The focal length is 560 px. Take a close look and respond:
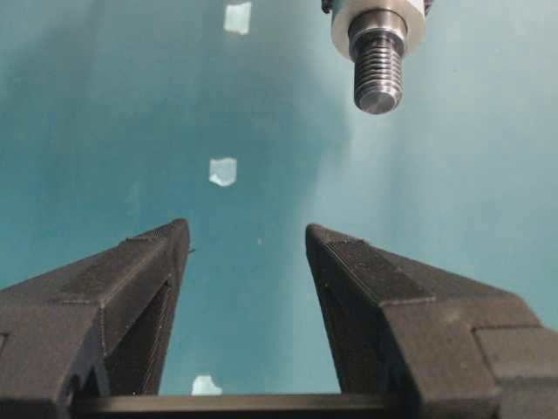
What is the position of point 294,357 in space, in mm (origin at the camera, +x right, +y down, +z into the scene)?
(10, 61, 223)

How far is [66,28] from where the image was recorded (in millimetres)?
261

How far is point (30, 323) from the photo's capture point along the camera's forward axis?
7.7 cm

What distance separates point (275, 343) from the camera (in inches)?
8.79

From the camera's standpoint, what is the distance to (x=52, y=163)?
237 millimetres

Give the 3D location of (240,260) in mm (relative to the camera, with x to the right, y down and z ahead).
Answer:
(-12, 23, 233)

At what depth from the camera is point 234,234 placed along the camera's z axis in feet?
0.777

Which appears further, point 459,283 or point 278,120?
point 278,120

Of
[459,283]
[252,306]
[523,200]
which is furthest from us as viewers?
[523,200]

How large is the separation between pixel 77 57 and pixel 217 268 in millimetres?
119

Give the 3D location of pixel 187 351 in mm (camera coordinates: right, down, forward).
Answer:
(-32, 57, 217)

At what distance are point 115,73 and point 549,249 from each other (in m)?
0.219

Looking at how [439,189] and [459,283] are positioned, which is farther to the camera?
[439,189]

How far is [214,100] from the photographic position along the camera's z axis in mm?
258

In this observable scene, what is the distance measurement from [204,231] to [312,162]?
60mm

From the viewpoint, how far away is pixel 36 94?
0.247m

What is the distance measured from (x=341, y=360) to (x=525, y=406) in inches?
2.46

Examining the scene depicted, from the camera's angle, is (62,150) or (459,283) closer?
(459,283)

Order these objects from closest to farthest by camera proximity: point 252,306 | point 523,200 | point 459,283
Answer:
point 459,283
point 252,306
point 523,200

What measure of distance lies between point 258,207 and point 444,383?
181mm

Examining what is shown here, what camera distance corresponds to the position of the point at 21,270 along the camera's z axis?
21.9cm

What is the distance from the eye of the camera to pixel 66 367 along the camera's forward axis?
69mm

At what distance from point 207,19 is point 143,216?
106 mm
